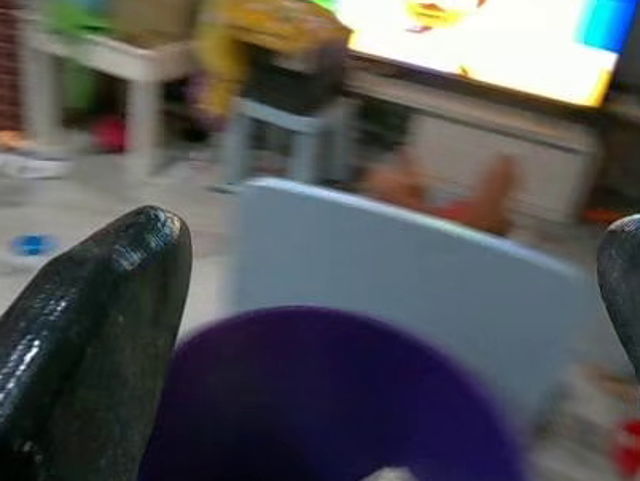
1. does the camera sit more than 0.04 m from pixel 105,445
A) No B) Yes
B
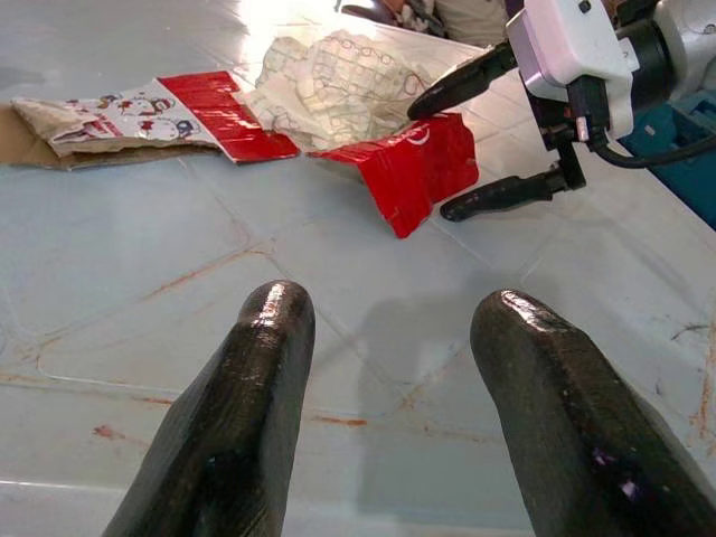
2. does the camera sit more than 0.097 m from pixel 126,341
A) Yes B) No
A
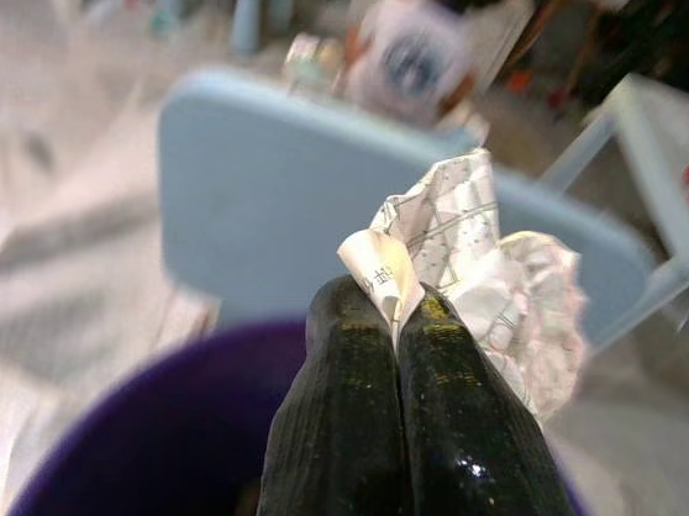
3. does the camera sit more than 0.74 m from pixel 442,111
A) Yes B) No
A
